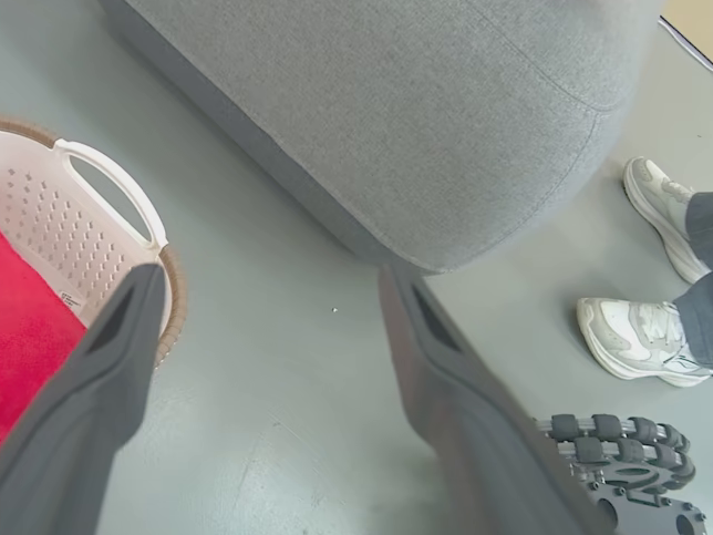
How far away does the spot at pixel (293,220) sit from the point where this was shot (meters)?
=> approximately 0.658 m
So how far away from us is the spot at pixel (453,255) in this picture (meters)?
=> approximately 0.551 m
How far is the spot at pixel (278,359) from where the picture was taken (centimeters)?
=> approximately 57.0 cm
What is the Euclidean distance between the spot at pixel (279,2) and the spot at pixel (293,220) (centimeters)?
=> approximately 27.4 cm
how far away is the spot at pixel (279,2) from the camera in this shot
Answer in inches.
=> approximately 17.4 in
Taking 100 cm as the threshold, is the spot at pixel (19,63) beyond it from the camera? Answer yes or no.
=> no
